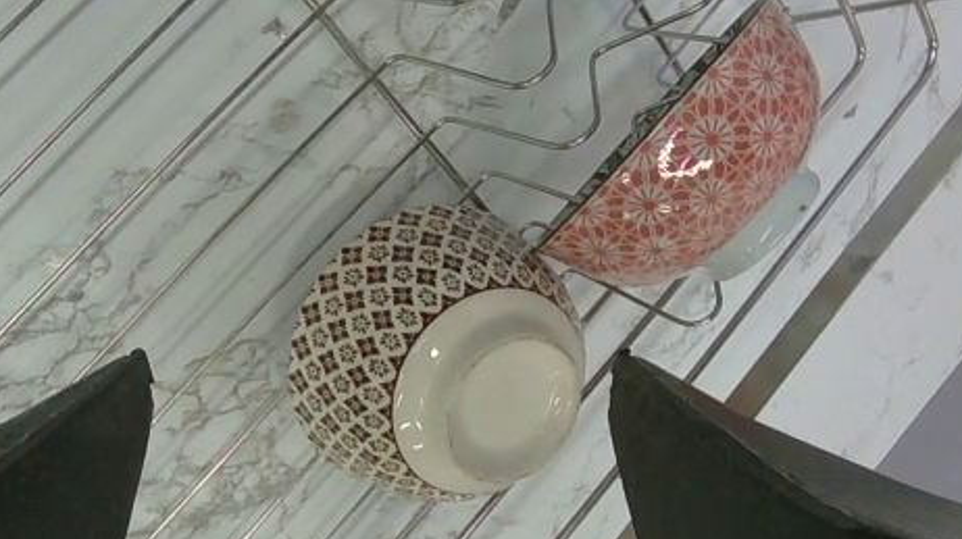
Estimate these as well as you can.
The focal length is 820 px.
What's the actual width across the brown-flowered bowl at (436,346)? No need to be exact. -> about 10 centimeters
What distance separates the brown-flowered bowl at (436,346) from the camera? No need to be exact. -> about 26 centimeters
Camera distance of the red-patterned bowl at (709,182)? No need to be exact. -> about 24 centimeters
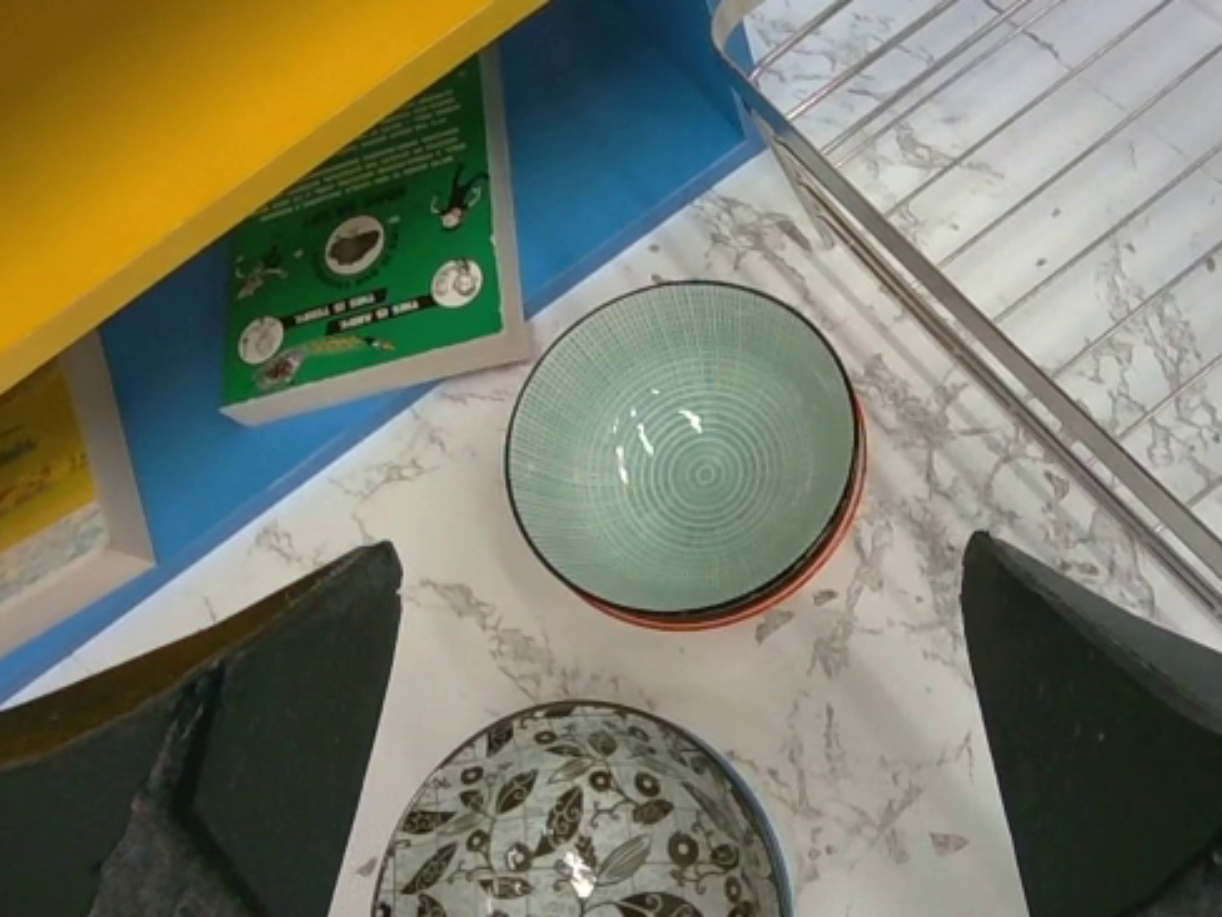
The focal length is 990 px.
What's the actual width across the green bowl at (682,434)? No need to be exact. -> about 11 centimeters
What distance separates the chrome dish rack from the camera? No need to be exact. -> about 40 centimeters
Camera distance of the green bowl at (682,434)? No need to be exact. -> about 36 centimeters
